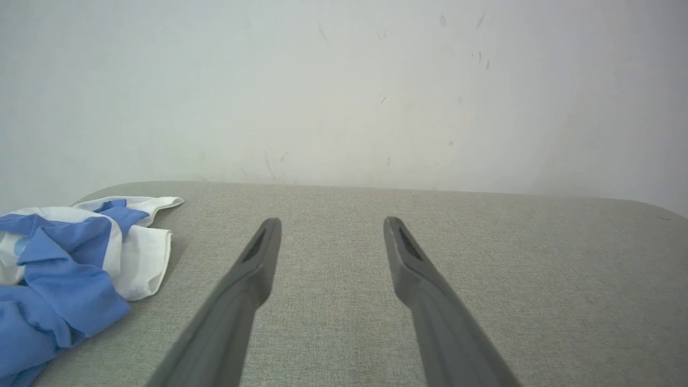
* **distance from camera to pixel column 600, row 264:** 29.8 centimeters
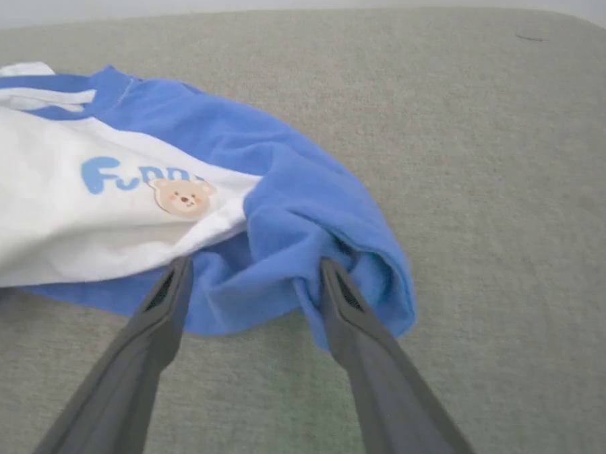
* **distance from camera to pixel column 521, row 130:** 22.7 centimeters
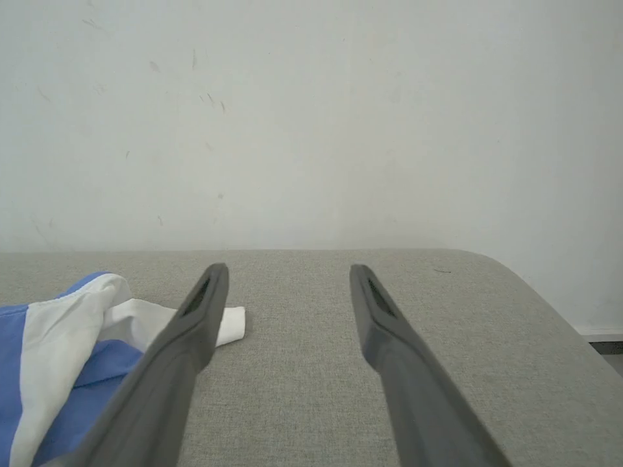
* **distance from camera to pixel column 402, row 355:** 7.5 centimeters
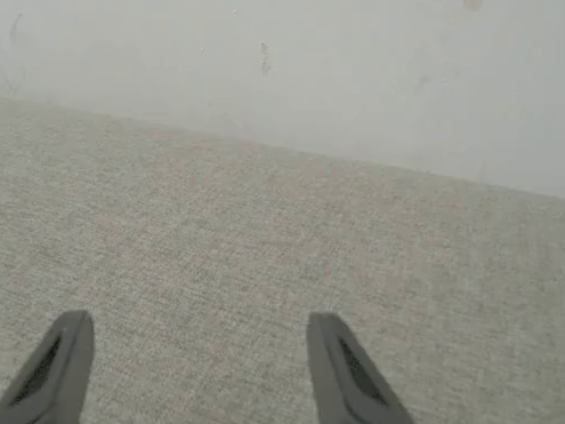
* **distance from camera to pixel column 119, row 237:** 20.1 centimeters
